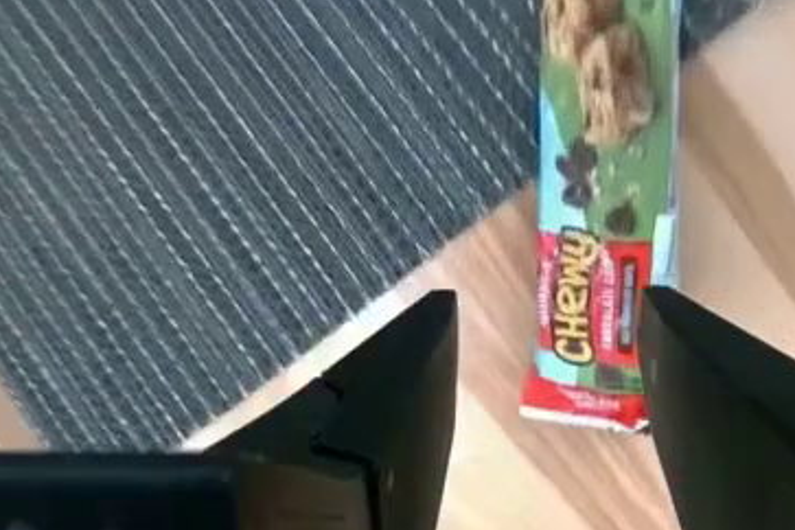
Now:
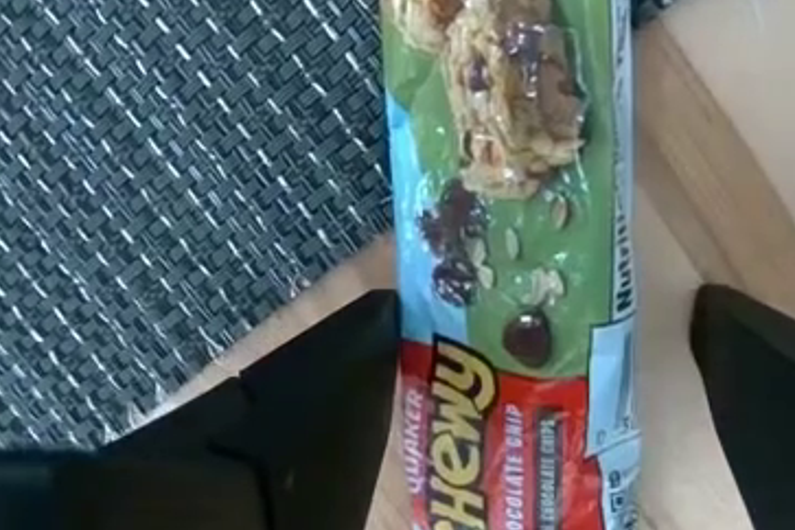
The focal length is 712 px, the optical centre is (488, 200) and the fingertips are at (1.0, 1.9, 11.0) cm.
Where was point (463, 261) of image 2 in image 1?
[582, 182]
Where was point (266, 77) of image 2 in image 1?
[467, 88]
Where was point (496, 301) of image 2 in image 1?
[602, 200]
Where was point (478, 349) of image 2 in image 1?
[590, 229]
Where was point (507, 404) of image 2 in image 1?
[605, 258]
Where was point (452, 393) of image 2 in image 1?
[571, 259]
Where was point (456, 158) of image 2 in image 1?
[581, 125]
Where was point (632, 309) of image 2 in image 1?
[681, 208]
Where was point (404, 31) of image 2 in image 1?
[556, 57]
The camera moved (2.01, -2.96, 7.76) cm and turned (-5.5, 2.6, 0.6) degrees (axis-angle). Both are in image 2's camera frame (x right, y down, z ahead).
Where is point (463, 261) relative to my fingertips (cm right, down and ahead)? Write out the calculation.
In image 1: (582, 182)
Lens distortion: small
With the camera's turn undone = (582, 182) rotated by (5.5, -2.6, -0.6) degrees = (549, 113)
Disparity in y = 113 - 261 = -148 px
Pixels from centre = 113 - 200 = -87 px
Depth = (focal length * move down - pixels from centre * move ahead) / disparity = (712 * (-2.96) - (-87) * 7.76) / (-148) = (-2107.52 - (-675.12)) / (-148) = -1432.4 / (-148) = 9.7 cm
Right of the camera = (x - centre x) * depth / focal length = (463 - 488) * 9.7 / 712 = -0.3 cm
Down from the camera = (y - centre y) * depth / focal length = (261 - 200) * 9.7 / 712 = 0.8 cm
Offset = (right, down, depth) - fingertips = (-0.3, 0.8, 9.7) - (1.0, 1.9, 11.0) = (-1.3, -1.1, -1.3) cm
Would the fingertips close on that exact spot? maybe
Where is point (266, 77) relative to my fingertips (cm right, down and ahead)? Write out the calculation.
In image 1: (467, 88)
Lens distortion: small
With the camera's turn undone = (467, 88) rotated by (5.5, -2.6, -0.6) degrees = (432, 17)
Disparity in x = 432 - 266 = 166 px
Pixels from centre = 432 - 488 = -56 px
Depth = (focal length * move right - pixels from centre * move ahead) / disparity = (712 * 2.01 - (-56) * 7.76) / 166 = (1431.12 - (-434.56)) / 166 = 1865.68 / 166 = 11.2 cm
Right of the camera = (x - centre x) * depth / focal length = (266 - 488) * 11.2 / 712 = -3.5 cm
Down from the camera = (y - centre y) * depth / focal length = (77 - 200) * 11.2 / 712 = -1.9 cm
Offset = (right, down, depth) - fingertips = (-3.5, -1.9, 11.2) - (1.0, 1.9, 11.0) = (-4.5, -3.8, 0.2) cm
Would the fingertips close on that exact spot? no
